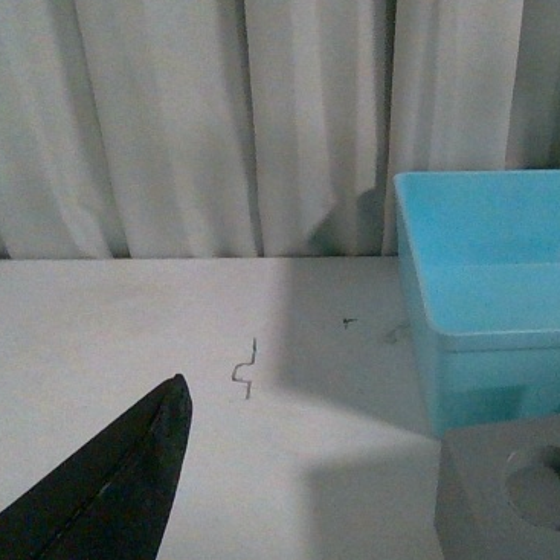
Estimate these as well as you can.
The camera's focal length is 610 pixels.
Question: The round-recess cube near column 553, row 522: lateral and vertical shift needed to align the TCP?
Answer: 7.9 centimetres to the right, 18.7 centimetres down

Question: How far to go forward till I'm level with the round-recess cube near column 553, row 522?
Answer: about 11.1 centimetres

